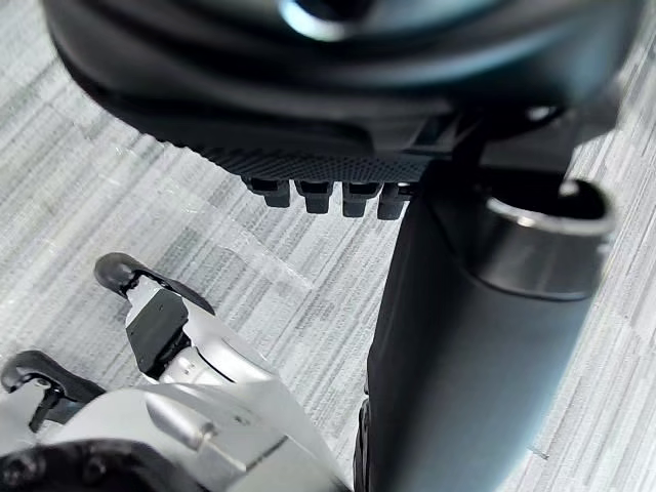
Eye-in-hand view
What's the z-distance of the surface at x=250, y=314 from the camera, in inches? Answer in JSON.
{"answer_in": 22.3}
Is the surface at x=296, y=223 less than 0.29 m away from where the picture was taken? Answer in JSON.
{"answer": false}
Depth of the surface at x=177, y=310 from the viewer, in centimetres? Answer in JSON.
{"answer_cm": 34.9}
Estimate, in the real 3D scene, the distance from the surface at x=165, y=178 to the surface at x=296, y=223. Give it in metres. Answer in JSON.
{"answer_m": 0.237}
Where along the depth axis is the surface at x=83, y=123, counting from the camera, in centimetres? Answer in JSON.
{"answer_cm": 50.1}
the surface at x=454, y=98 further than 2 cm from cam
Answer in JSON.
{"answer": true}
